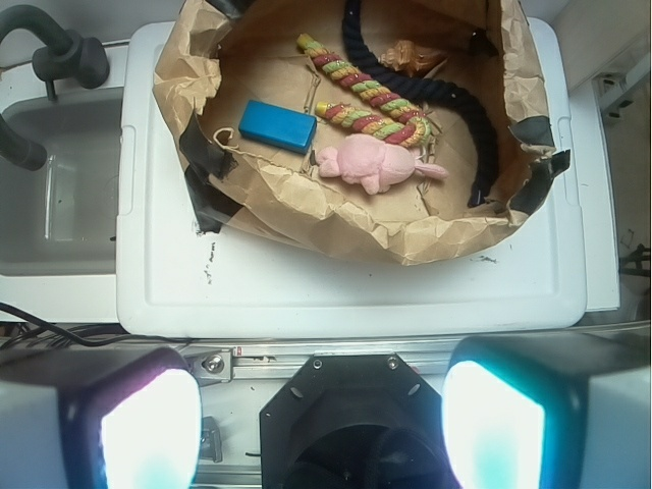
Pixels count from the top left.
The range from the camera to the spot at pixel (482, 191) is 29 cm.
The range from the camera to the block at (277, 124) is 30 cm.
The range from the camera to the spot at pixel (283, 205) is 18 cm.
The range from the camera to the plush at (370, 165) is 28 cm.
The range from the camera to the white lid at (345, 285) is 30 cm.
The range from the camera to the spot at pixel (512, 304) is 30 cm.
